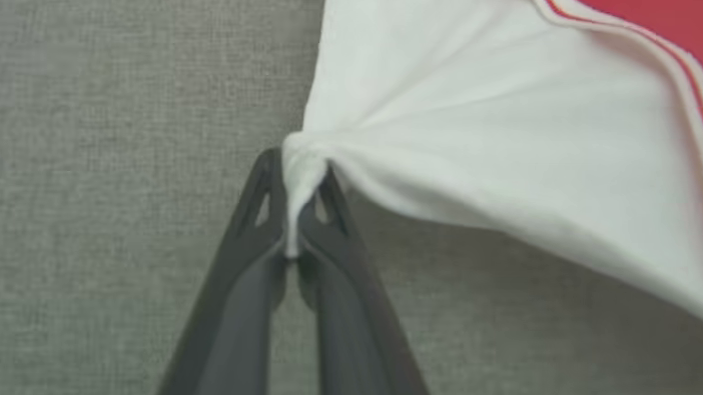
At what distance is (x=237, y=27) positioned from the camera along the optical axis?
0.501 feet

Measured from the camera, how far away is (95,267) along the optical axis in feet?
0.409

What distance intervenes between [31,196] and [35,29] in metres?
0.058

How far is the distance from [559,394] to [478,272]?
36mm

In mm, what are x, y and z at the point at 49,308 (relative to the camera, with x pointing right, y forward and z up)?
(-78, 120, -30)

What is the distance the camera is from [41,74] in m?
0.135

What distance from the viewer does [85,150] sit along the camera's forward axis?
0.431 feet

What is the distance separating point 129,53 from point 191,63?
0.021 meters

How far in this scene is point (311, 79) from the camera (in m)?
0.151

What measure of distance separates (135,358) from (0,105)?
86 mm

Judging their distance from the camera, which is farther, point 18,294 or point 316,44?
point 316,44

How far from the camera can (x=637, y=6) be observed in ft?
0.620

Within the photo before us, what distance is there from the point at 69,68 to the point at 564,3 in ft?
0.554

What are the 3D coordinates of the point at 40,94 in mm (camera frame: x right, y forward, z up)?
(-95, 133, 31)

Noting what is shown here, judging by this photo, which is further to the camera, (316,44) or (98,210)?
(316,44)

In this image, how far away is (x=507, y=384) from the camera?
14.1 centimetres

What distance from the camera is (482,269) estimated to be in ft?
0.482

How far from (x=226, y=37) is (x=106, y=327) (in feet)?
0.308

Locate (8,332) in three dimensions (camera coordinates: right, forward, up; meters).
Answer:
(-0.088, 0.117, -0.036)

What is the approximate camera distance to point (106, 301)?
0.124m

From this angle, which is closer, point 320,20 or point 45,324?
point 45,324
